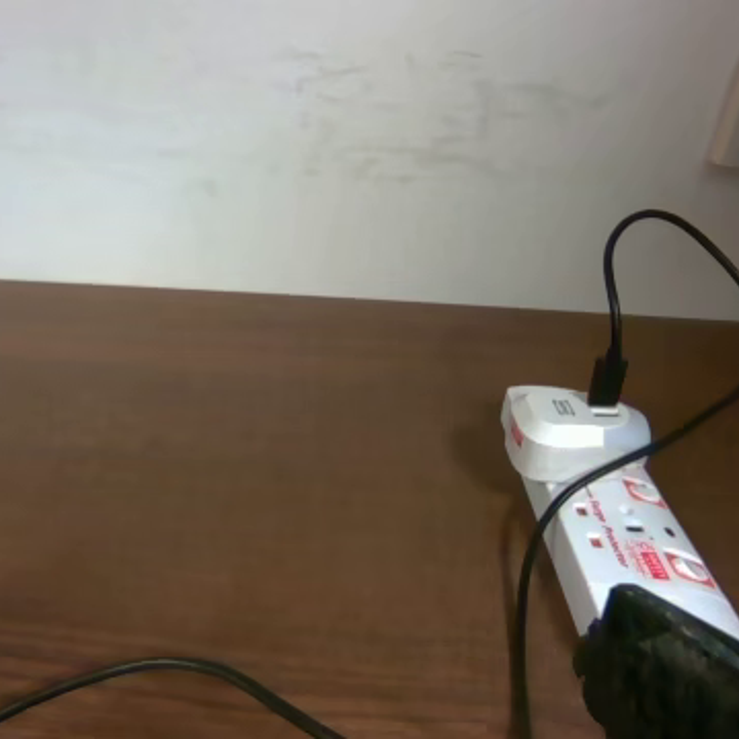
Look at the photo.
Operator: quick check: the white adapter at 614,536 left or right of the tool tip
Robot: Easy: right.
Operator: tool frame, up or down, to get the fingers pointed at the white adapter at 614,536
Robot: The gripper should go down.
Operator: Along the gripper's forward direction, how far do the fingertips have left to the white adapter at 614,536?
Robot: Estimated 186 millimetres.
